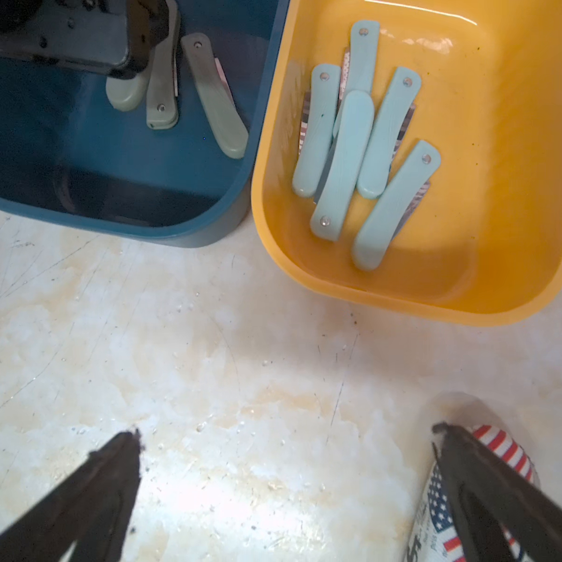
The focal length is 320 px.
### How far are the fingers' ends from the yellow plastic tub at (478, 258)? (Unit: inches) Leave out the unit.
7.6

